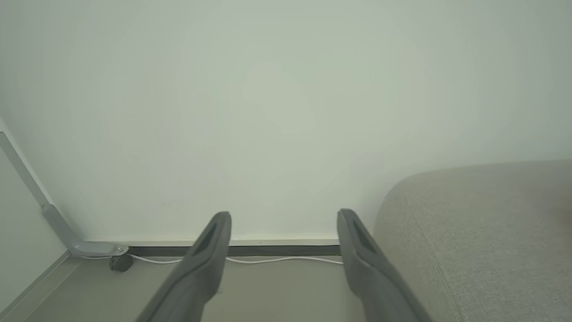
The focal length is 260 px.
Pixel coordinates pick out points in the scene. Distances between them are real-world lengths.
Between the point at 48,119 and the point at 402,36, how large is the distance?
2.847ft

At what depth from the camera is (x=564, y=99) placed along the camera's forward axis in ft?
1.76

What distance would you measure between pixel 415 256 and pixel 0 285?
1000 mm

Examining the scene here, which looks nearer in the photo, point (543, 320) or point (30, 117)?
point (543, 320)

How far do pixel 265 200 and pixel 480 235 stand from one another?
51.6cm

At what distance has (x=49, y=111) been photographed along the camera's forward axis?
0.68 m

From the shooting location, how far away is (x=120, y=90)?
633 mm

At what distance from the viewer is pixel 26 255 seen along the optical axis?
0.70 meters

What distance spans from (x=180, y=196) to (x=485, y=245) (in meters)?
0.71

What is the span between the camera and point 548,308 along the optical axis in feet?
0.68

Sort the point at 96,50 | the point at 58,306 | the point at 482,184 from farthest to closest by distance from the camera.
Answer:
the point at 58,306, the point at 96,50, the point at 482,184

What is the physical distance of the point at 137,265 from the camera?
83.6cm

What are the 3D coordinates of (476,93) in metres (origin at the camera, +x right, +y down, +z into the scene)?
(0.382, -0.135, 0.554)

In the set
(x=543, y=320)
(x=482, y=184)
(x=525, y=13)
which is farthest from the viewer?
(x=525, y=13)

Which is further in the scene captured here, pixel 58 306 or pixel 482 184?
pixel 58 306

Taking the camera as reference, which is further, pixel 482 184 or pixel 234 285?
pixel 234 285

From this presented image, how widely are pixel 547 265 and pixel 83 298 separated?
1.04 metres

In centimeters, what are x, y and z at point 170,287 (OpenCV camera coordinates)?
(-3.2, 3.5, 6.9)

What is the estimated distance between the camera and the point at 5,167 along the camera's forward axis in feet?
2.24

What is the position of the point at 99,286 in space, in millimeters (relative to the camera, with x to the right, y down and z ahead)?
(-587, 392, 765)

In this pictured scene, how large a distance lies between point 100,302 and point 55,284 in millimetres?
214

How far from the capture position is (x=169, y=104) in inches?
25.03

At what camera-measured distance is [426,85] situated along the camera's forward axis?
21.95 inches
